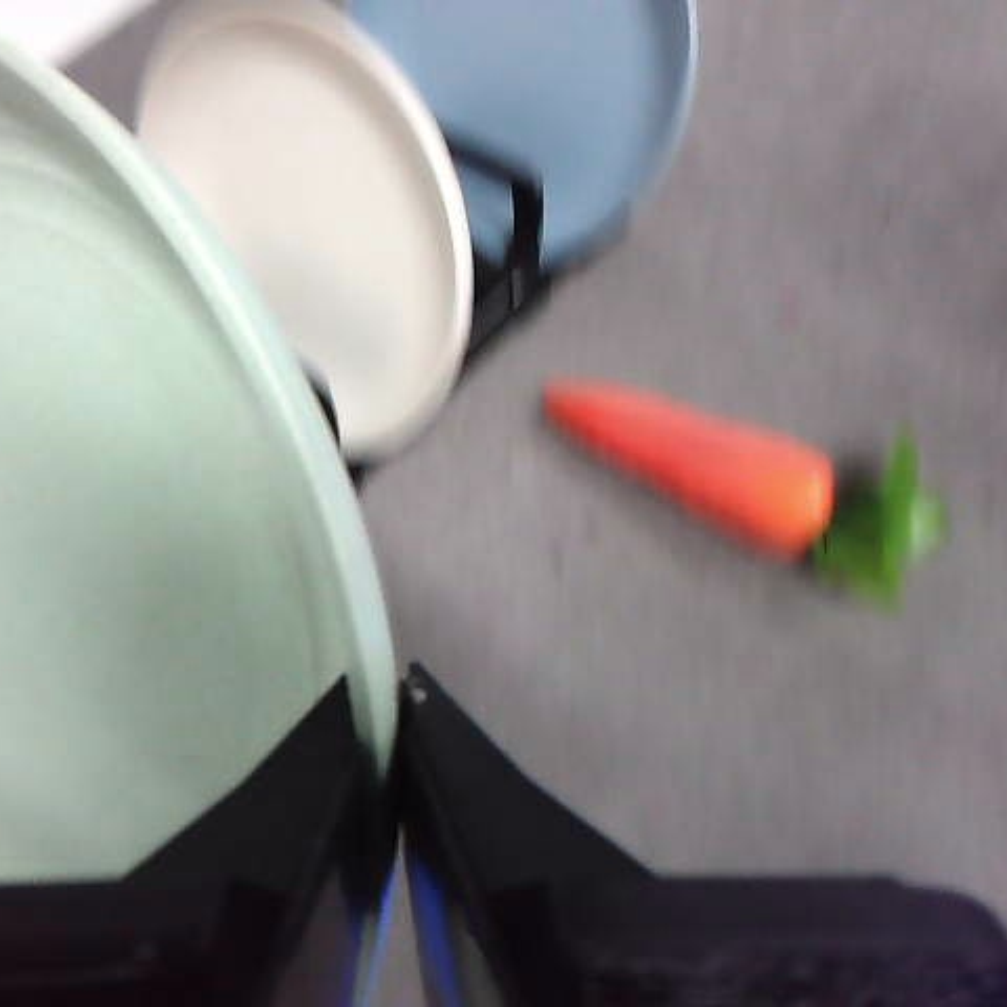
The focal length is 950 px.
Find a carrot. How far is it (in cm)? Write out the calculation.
Position in the image: (754, 481)
Edge pixels: (546, 395), (831, 517)
Size in the image = sqrt((831 - 546)**2 + (517 - 395)**2) = 310 px
True size ~ 14.3 cm
Distance = focal length * true size / size in the image = 950 * 14.3 / 310 = 43.8 cm
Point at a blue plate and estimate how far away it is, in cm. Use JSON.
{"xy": [571, 89], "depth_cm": 45.2}
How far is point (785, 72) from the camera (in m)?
0.562
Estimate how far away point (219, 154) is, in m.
0.437
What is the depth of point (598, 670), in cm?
40.8
